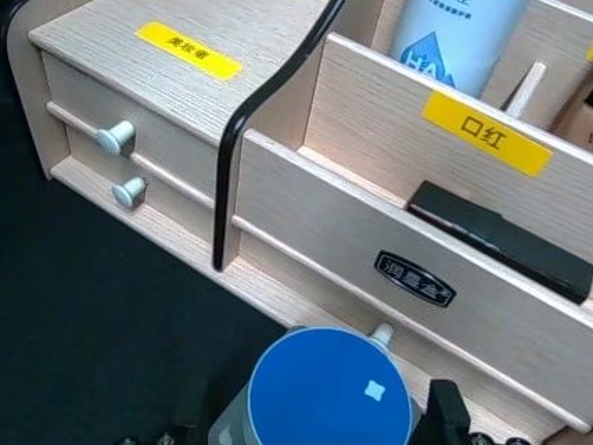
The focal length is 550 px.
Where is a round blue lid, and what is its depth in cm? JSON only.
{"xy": [327, 409], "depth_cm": 17.3}
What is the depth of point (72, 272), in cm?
25.2
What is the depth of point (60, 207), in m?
0.274
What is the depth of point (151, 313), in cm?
24.4
